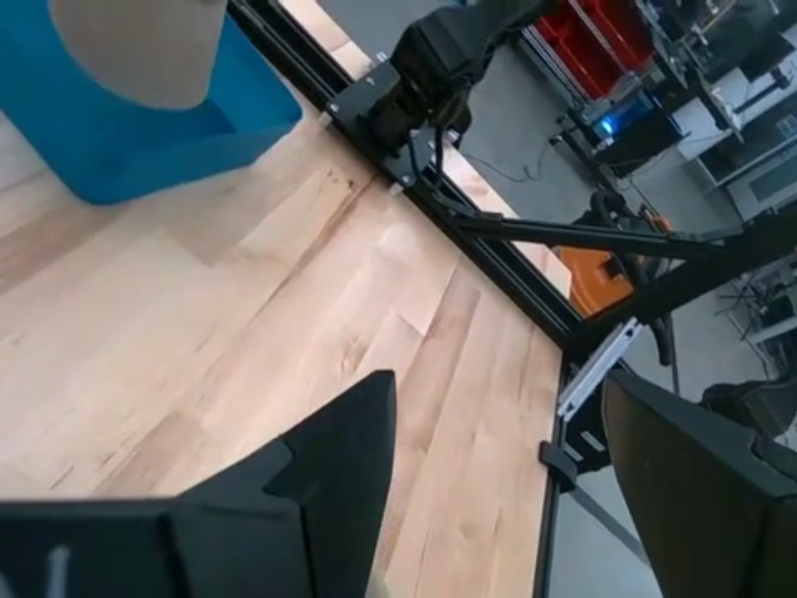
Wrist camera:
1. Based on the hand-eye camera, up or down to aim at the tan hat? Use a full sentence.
In image space, the end effector points at the tan hat after moving up.
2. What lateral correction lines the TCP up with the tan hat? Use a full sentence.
Lining my fingers up with the tan hat takes a sideways move of 21.3 cm to the left.
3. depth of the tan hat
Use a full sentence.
The picture puts the tan hat at a depth of 34.4 cm.
